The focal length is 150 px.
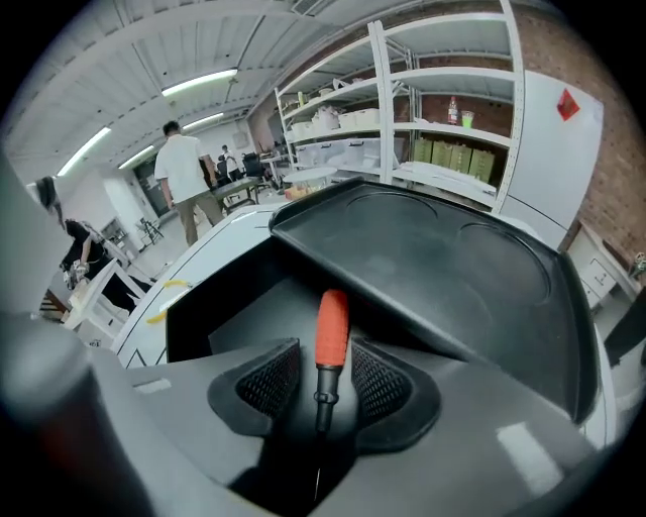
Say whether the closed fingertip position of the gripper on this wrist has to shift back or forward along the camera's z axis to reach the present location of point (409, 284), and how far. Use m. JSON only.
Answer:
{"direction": "back", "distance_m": 0.025}

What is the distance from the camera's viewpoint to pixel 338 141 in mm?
1446

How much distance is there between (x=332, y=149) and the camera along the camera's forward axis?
159.3 centimetres

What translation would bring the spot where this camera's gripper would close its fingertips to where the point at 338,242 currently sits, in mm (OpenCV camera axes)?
(19, -68, 7)

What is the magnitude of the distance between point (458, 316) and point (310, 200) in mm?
151

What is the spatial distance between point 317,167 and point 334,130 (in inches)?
23.20

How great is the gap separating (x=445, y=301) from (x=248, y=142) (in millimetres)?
7227

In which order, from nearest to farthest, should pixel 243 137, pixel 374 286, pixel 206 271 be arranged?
pixel 374 286
pixel 206 271
pixel 243 137

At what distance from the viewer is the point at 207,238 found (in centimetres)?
32.0

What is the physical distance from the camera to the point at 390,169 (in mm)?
1266

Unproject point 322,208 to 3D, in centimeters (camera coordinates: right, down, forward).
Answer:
(0.0, -5.5, 15.2)

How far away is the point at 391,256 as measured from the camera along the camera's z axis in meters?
0.10

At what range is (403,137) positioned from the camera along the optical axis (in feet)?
4.46

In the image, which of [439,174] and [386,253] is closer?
[386,253]

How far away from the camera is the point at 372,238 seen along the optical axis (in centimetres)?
11.2

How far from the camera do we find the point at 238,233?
316 millimetres

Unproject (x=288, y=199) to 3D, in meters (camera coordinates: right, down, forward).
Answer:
(-0.662, -1.227, 2.812)

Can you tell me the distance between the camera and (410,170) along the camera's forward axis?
1160 millimetres

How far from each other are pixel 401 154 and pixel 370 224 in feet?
6.66

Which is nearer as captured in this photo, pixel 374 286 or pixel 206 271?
pixel 374 286

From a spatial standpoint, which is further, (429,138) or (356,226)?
(429,138)

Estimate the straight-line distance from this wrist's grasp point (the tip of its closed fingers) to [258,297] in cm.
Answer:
8.0

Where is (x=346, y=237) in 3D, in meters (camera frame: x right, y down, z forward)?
(0.019, -0.019, 0.116)

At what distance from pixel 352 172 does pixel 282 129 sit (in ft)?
7.90

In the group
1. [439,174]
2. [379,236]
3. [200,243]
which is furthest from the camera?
[439,174]

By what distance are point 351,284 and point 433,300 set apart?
47 millimetres

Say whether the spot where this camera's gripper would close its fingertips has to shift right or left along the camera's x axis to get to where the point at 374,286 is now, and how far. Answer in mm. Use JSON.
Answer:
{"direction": "right", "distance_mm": 37}
